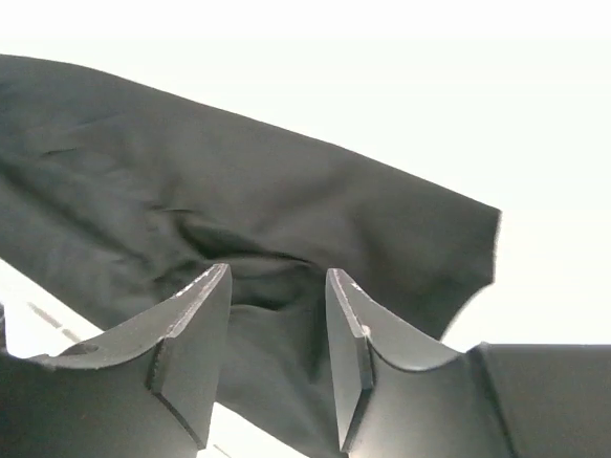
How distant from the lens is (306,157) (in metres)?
0.239

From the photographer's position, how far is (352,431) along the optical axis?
0.333 ft

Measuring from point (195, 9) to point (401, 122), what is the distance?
5.60 inches

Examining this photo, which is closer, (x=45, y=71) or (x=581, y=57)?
(x=581, y=57)

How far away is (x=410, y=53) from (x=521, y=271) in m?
0.121

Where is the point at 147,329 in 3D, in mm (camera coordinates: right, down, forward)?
(-34, 22, 87)

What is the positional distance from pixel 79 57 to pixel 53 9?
0.038m

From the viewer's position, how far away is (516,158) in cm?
19.4

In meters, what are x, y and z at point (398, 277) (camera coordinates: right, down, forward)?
(0.053, 0.028, 0.235)

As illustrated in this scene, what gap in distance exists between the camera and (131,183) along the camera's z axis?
0.311m

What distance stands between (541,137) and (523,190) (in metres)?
0.025

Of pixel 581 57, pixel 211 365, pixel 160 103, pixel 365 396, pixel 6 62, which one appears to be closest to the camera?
pixel 365 396

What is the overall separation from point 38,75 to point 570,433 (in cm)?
40.0

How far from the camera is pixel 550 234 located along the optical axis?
19.7 centimetres

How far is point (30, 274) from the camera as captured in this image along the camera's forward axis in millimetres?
417

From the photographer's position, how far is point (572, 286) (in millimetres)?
199

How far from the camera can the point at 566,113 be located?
180 millimetres

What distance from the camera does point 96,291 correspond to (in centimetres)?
37.2

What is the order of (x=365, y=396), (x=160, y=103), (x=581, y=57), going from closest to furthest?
(x=365, y=396) → (x=581, y=57) → (x=160, y=103)

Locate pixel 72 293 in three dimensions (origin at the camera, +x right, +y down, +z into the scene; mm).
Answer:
(-227, 63, 391)

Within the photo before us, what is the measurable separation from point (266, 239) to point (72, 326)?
27.3 centimetres

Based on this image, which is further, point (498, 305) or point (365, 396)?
point (498, 305)

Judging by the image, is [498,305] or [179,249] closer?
[498,305]
